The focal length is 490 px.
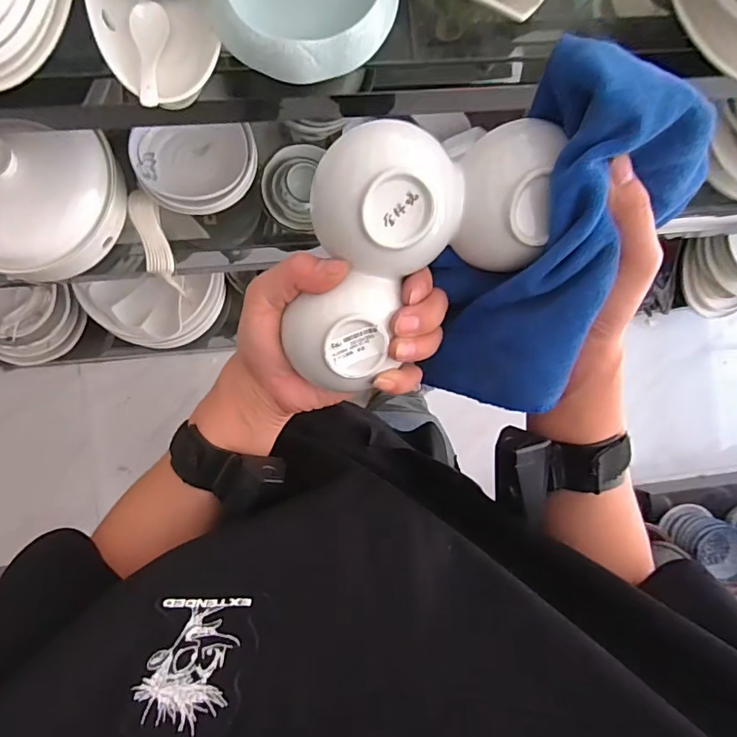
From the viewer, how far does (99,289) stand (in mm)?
1155

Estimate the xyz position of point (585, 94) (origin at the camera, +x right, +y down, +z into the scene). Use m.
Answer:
(0.102, -0.130, 0.248)

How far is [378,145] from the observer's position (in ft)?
0.90

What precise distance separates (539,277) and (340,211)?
11.8 cm

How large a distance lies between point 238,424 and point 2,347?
1137mm

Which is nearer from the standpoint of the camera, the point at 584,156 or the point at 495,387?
the point at 584,156

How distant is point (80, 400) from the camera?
1.44 m

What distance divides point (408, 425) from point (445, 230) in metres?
0.46

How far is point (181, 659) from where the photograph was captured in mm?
211

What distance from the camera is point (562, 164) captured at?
0.26 metres

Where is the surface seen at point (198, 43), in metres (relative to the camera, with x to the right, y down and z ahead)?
(-0.189, -0.357, 0.538)

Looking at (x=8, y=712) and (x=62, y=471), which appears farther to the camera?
(x=62, y=471)

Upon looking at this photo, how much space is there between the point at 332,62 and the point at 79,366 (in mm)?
1263

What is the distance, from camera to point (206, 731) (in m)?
0.18

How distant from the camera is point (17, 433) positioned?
1.39 m

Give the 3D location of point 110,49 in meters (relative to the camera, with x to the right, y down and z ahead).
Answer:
(-0.269, -0.330, 0.498)

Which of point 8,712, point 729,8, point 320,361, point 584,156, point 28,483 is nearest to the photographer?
point 8,712

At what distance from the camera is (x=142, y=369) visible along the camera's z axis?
145.5 cm

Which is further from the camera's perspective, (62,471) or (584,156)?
(62,471)

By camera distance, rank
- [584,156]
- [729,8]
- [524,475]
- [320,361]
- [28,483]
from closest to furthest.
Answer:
[584,156] → [320,361] → [524,475] → [729,8] → [28,483]

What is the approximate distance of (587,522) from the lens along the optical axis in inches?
13.79

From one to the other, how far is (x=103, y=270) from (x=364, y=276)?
760 mm

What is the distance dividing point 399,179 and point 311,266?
0.07m
